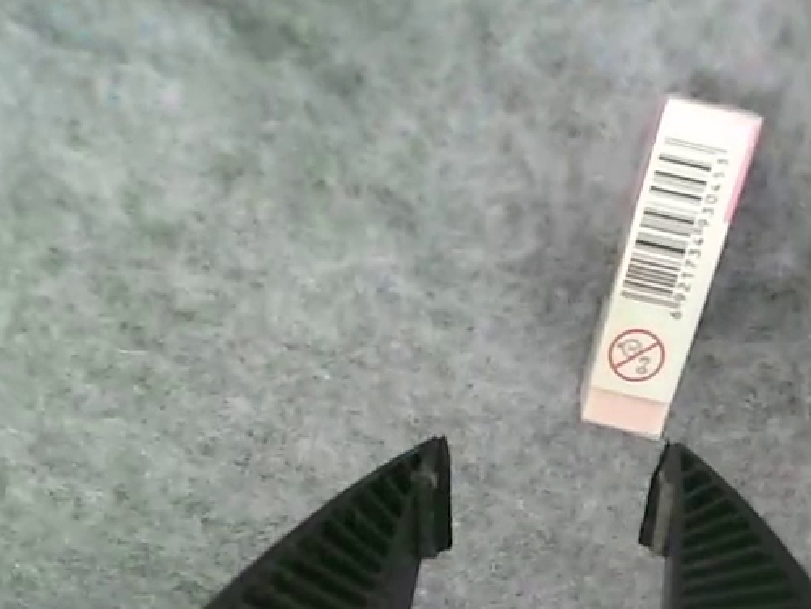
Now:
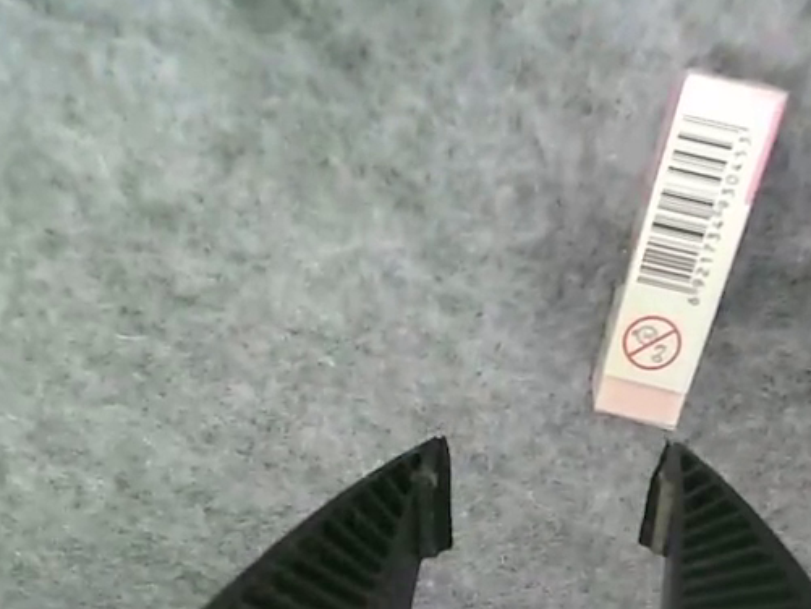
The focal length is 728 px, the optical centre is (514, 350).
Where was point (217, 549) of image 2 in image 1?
[214, 560]
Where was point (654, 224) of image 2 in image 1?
[637, 241]
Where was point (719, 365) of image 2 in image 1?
[703, 376]
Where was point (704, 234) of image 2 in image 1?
[685, 250]
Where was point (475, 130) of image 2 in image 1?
[465, 152]
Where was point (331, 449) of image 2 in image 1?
[326, 460]
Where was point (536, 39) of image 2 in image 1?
[524, 66]
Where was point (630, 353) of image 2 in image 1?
[615, 365]
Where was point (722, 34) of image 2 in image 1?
[701, 61]
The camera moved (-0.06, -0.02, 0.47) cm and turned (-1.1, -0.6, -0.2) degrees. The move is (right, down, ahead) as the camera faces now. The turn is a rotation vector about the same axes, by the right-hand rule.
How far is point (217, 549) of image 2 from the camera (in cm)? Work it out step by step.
In image 1: (214, 560)
Lens distortion: small
Corrected for the turn = (214, 560) rotated by (1.1, 0.6, 0.2) degrees = (224, 543)
Shift in x = 224 - 217 = 7 px, too small to triangulate
Depth ≈ 16.8 cm
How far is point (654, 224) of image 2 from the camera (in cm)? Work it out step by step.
In image 1: (637, 241)
Lens distortion: small
Corrected for the turn = (637, 241) rotated by (1.1, 0.6, 0.2) degrees = (646, 227)
Shift in x = 646 - 654 = -8 px, too small to triangulate
Depth ≈ 12.3 cm
